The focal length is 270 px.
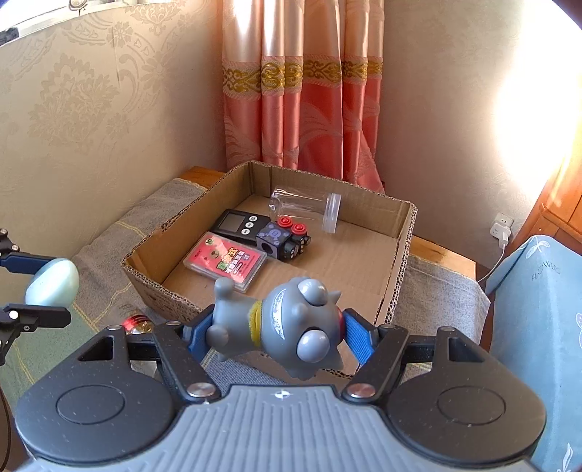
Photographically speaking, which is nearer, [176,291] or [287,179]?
[176,291]

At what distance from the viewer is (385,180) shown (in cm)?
100.2

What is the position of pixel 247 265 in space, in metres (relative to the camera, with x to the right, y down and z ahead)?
(-0.040, 0.018, 0.303)

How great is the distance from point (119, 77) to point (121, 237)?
0.258 meters

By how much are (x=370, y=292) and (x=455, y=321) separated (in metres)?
0.124

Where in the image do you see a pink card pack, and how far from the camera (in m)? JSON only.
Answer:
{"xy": [226, 261], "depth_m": 0.308}

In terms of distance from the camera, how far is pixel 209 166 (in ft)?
1.933

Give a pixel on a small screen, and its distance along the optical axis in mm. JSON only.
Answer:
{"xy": [237, 221], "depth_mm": 368}

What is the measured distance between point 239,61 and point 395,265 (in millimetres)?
435

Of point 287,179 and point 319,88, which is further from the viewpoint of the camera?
point 319,88

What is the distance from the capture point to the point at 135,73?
0.322 metres

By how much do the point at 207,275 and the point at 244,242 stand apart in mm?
69

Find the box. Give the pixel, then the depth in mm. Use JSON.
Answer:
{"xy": [407, 232], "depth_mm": 280}

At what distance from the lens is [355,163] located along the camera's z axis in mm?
728

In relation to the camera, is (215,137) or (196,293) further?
(215,137)

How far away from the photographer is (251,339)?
0.118 m

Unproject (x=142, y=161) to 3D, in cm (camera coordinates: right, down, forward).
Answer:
(-25.4, -15.9, 42.4)

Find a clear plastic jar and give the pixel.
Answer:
(306, 210)

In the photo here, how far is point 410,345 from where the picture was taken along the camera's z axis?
0.270 feet

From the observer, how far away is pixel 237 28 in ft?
1.177

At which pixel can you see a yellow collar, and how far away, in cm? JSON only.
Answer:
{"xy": [256, 324], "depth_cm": 12.0}

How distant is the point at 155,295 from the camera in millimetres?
236
